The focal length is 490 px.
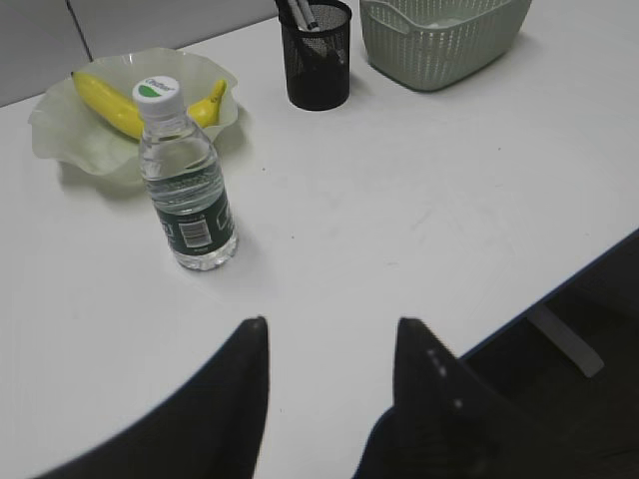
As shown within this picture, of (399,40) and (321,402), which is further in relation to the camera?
(399,40)

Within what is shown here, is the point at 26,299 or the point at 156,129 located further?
the point at 26,299

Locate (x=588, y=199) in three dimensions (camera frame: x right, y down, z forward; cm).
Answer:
(26.0, -2.1, 48.0)

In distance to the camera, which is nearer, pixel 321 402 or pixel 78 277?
pixel 321 402

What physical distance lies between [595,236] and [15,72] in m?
0.67

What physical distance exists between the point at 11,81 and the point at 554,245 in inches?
25.26

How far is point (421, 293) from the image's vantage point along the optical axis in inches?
16.23

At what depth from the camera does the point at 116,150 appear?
1.817 feet

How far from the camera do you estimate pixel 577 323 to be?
1048 millimetres

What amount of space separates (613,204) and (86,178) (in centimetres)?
53.2

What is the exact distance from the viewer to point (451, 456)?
7.5 cm

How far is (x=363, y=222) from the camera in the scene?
46.9cm

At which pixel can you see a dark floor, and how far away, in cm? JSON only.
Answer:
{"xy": [589, 319], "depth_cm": 105.3}

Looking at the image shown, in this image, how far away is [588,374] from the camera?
3.157 feet

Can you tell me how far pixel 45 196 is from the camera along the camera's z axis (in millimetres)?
507

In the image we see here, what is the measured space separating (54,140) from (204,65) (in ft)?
0.60

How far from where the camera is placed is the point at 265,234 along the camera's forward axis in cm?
46.2

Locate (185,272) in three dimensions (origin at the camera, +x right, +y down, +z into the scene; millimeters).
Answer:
(-119, 47, 435)

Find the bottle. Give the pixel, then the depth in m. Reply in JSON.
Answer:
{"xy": [185, 191], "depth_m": 0.364}
